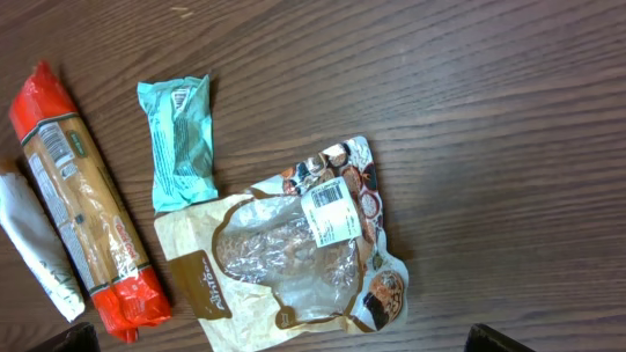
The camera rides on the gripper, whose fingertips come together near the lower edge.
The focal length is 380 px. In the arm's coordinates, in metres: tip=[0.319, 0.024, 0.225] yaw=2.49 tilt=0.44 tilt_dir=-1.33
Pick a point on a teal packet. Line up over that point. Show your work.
Teal packet: pixel (174, 100)
Where the gripper would land: (375, 213)
Offset right in the picture ≈ -0.177 m
Offset up in the picture ≈ 0.089 m
Picture right, in the arm's axes = (cos(yaw), sin(yaw)) = (cos(2.49), sin(2.49)) = (-0.795, 0.606)
Picture up, in the arm's axes = (-sin(yaw), cos(yaw)) = (-0.606, -0.795)
Move = offset right · picture right + offset up · picture up = -0.177 · (-0.795, 0.606) + 0.089 · (-0.606, -0.795) = (0.087, -0.178) m
New position = tip + move = (0.319, 0.024) + (0.087, -0.178) = (0.406, -0.154) m
Length of the move = √(0.087² + (-0.178)²) = 0.198 m
Lined up to begin with (within 0.02 m)? 0.198 ≥ 0.02, so no
